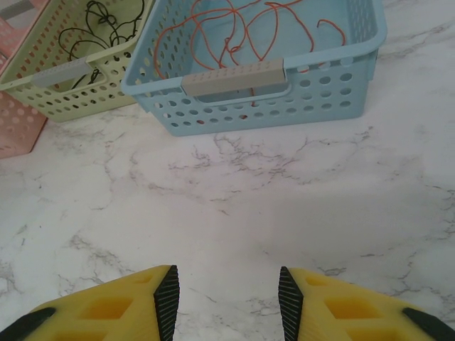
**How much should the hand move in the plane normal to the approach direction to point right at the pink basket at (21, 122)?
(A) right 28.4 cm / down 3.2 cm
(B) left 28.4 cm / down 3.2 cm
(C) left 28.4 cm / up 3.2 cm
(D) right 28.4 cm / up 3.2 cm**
B

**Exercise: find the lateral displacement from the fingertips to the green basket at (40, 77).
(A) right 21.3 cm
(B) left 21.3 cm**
B

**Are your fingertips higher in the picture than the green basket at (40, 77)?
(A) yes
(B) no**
B

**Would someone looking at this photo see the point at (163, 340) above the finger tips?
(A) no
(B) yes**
A

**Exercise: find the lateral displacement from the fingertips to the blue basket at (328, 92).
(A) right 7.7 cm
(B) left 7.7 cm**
A

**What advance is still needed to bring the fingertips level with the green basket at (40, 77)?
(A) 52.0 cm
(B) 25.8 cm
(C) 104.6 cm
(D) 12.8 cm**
B

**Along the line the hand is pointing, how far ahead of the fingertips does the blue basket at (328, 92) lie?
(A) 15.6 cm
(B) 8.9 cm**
A

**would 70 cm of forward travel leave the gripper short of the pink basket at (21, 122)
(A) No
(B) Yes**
A

